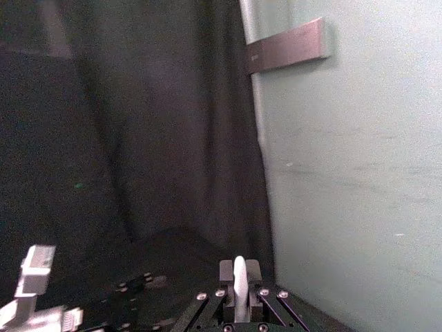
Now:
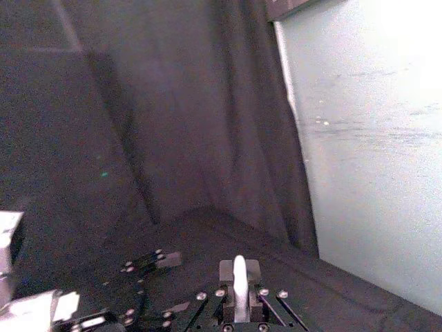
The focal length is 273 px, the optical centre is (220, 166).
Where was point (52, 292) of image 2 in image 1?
[60, 308]
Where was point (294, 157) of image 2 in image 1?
[260, 189]
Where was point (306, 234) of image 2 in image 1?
[266, 256]
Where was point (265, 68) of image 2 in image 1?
[242, 112]
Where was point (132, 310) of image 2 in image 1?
[129, 324]
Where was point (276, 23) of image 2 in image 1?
[254, 76]
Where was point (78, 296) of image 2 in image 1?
[82, 311]
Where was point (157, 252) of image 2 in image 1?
[145, 275]
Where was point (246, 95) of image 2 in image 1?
[223, 133]
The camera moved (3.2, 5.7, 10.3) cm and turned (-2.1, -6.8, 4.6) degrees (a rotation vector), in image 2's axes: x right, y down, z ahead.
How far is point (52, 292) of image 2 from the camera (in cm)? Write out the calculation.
Match in image 1: (60, 308)
Lens distortion: small
With the camera's turn undone = (60, 308) rotated by (2.1, 6.8, -4.6) degrees = (114, 298)
Parallax in x = 114 - 52 = 62 px
Pixels from centre = 114 - 220 = -106 px
Depth = (focal length * move right - pixels from centre * move ahead) / parallax = (273 * 3.2 - (-106) * 10.3) / 62 = (873.6 - (-1091.8)) / 62 = 1965.4 / 62 = 31.7 cm
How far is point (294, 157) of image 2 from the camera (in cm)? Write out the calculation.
Match in image 1: (260, 189)
Lens distortion: small
With the camera's turn undone = (260, 189) rotated by (2.1, 6.8, -4.6) degrees = (295, 175)
Parallax in y = 175 - 157 = 18 px
Pixels from centre = 175 - 166 = 9 px
Depth = (focal length * move down - pixels from centre * move ahead) / parallax = (273 * 5.7 - 9 * 10.3) / 18 = (1556.1 - 92.7) / 18 = 1463.4 / 18 = 81.3 cm
